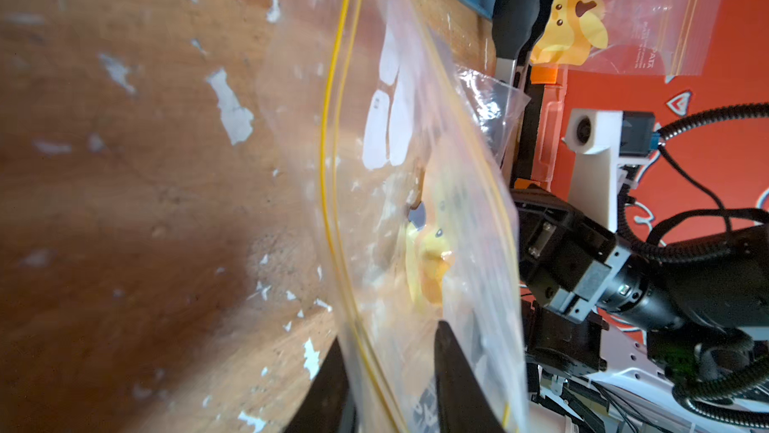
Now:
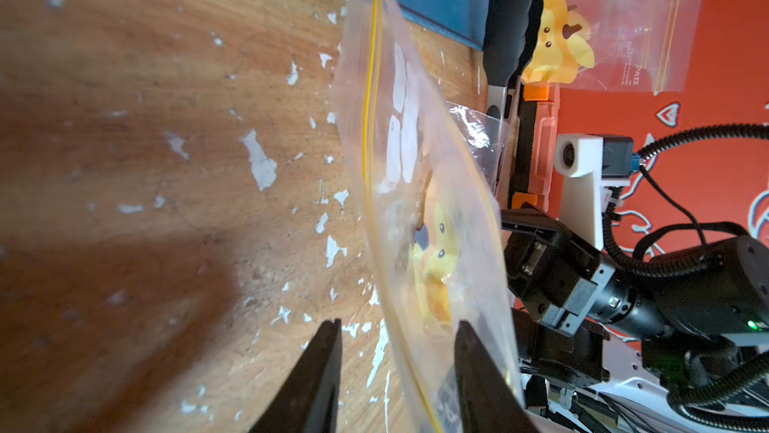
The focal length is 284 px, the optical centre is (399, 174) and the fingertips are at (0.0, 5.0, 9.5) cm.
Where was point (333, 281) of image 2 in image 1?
[320, 257]
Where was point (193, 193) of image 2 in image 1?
[143, 138]
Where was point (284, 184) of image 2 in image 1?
[262, 141]
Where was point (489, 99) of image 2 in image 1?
[497, 74]
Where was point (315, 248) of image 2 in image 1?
[300, 219]
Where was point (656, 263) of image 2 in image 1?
[673, 248]
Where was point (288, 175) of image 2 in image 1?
[268, 130]
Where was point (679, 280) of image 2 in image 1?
[698, 268]
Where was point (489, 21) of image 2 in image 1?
out of view
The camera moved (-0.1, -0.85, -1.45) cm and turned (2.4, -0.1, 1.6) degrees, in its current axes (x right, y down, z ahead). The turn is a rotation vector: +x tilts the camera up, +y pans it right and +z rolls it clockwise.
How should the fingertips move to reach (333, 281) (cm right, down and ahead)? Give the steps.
Same point in image 1: (320, 257)
Lens distortion: small
With the camera's turn undone = (320, 257) rotated by (-2.4, 0.1, -1.6) degrees = (322, 272)
Shift in x = 322 − 333 = -11 px
Pixels from centre = 322 − 399 = -77 px
Depth = (focal length × move right − pixels from centre × move ahead) ÷ shift = (284 × (-0.1) − (-77) × (-1.45)) ÷ (-11) = (-28.4 − 111.65) ÷ (-11) = -140.05 ÷ (-11) = 12.7 cm
Right of the camera ≈ -3.0 cm
Down from the camera ≈ 4.5 cm
From the fingertips = (right, down, depth) − fingertips = (-3.0, 4.5, 12.7) − (0.0, 5.0, 9.5) = (-3.0, -0.5, 3.2) cm
If I closed now, would that point be between the fingertips? no
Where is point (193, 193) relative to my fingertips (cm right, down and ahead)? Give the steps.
Same point in image 1: (143, 138)
Lens distortion: small
With the camera's turn undone = (143, 138) rotated by (-2.4, 0.1, -1.6) degrees = (144, 157)
Shift in x = 144 − 193 = -49 px
Pixels from centre = 144 − 399 = -255 px
Depth = (focal length × move right − pixels from centre × move ahead) ÷ shift = (284 × (-0.1) − (-255) × (-1.45)) ÷ (-49) = (-28.4 − 369.75) ÷ (-49) = -398.15 ÷ (-49) = 8.1 cm
Right of the camera = (x − centre x) × depth ÷ focal length = (193 − 399) × 8.1 ÷ 284 = -5.9 cm
Down from the camera = (y − centre y) × depth ÷ focal length = (193 − 174) × 8.1 ÷ 284 = 0.5 cm
From the fingertips = (right, down, depth) − fingertips = (-5.9, 0.5, 8.1) − (0.0, 5.0, 9.5) = (-5.9, -4.5, -1.4) cm
If I closed now, would that point be between the fingertips? no
